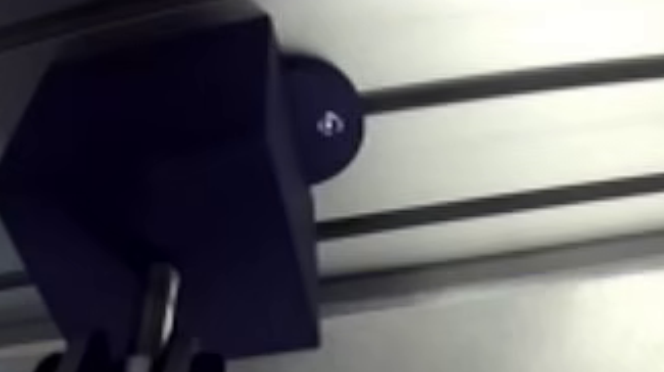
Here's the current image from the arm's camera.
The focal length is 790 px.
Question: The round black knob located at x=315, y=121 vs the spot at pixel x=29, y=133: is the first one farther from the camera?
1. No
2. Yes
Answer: 2. Yes

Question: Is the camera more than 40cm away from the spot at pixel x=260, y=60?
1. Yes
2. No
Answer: 2. No

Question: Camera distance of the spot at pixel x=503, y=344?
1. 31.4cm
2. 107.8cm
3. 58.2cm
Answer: 1. 31.4cm

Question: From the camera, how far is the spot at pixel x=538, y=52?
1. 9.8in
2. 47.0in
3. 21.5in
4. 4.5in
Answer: 1. 9.8in

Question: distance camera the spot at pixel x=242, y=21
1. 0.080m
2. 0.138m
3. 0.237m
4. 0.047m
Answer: 3. 0.237m

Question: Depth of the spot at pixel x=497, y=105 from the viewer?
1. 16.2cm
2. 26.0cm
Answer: 2. 26.0cm

